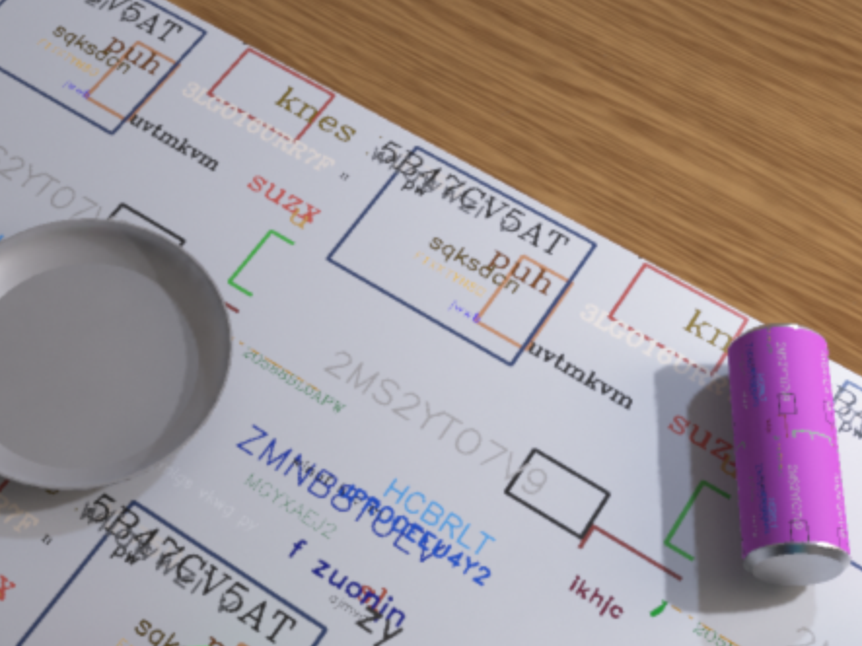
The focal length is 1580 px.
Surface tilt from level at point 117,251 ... 32°
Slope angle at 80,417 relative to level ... 0°
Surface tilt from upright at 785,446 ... 72°
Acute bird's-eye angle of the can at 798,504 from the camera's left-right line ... 88°
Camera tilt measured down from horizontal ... 60°
